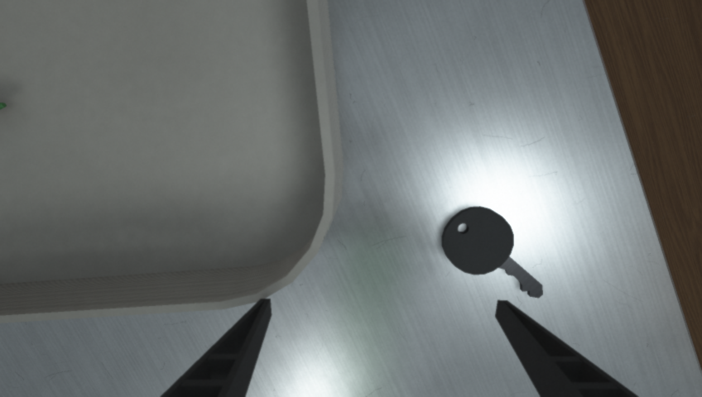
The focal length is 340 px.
Find the distance between the key at (485, 246) and the camera. I need it in millimeters.
approximately 129 millimeters
From the key at (485, 246), how far is pixel (167, 45)? I need it in millimeters.
approximately 139 millimeters
Give me the range from the camera to pixel (108, 365). I need it in millimeters.
approximately 151 millimeters
How far is pixel (414, 172) from me, looking through this camera? I need it in millimeters.
approximately 129 millimeters
distance pixel (414, 172) and pixel (559, 167)
I need it in millimeters.
approximately 53 millimeters
